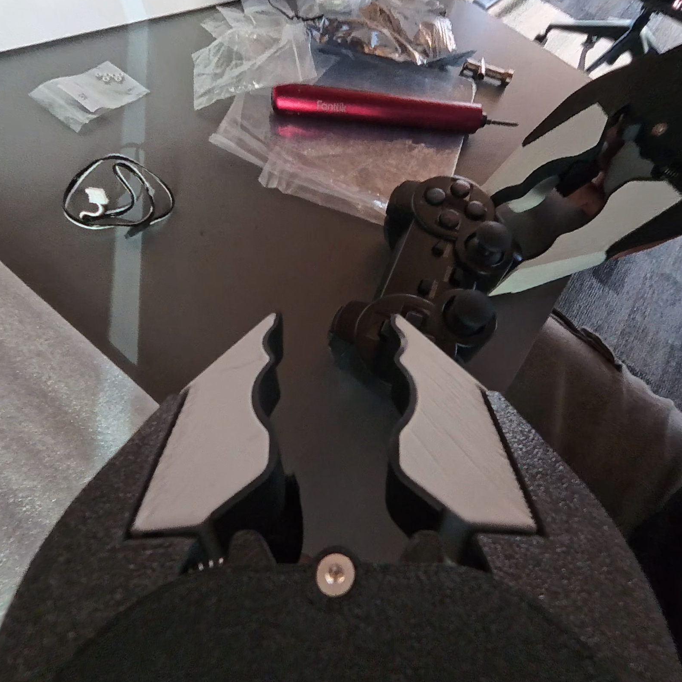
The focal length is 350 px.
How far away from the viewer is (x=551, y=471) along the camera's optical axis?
71mm

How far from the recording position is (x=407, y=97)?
0.268 m

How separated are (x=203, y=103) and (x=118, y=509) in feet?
0.923

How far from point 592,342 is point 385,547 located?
36.7 cm

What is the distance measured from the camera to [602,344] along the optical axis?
15.69 inches

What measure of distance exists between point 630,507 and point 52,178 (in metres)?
0.537

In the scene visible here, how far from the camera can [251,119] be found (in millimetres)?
255

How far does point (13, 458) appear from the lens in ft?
0.487

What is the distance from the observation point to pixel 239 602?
47 mm

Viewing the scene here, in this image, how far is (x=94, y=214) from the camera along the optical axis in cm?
18.6

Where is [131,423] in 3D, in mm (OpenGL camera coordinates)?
(-100, -39, -162)

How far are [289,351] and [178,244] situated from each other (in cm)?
9.5

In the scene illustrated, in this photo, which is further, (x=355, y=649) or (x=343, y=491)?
(x=343, y=491)

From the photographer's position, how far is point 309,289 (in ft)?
0.696

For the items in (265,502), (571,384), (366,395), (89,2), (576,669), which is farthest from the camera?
(571,384)

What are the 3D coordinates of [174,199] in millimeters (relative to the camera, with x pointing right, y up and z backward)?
(-104, 87, -216)

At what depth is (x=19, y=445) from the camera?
5.93 inches

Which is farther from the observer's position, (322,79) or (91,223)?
(322,79)

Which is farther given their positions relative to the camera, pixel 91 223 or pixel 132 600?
pixel 91 223

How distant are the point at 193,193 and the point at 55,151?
8.7cm

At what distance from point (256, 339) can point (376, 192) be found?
0.178 m

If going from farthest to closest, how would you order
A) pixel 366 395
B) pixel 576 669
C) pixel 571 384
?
pixel 571 384 → pixel 366 395 → pixel 576 669

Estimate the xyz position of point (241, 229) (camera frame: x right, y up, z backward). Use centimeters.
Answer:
(-6.4, 7.0, -22.0)
